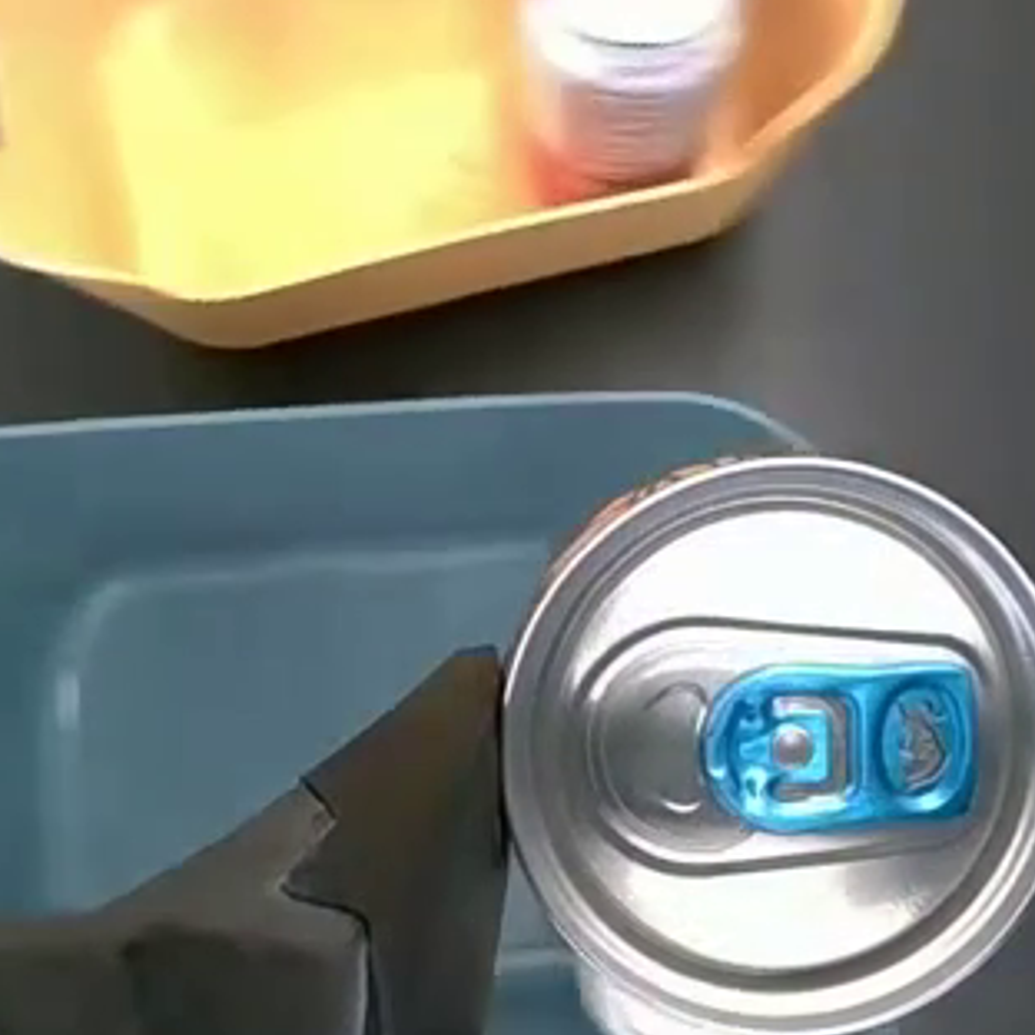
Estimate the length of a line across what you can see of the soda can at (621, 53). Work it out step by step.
Physical size ~ 6.0 cm
Edge pixels: (525, 53), (734, 53)
Size in pixels = 734 - 525 = 209 px
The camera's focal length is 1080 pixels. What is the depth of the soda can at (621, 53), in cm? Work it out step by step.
Distance from the camera = focal length * physical size / size in pixels = 1080 * 6.0 / 209 = 31.0 cm
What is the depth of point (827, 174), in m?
0.433
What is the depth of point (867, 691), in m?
0.097
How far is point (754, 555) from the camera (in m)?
0.099
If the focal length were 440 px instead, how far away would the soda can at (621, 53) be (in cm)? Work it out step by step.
Distance from the camera = focal length * physical size / size in pixels = 440 * 6.0 / 209 = 12.6 cm
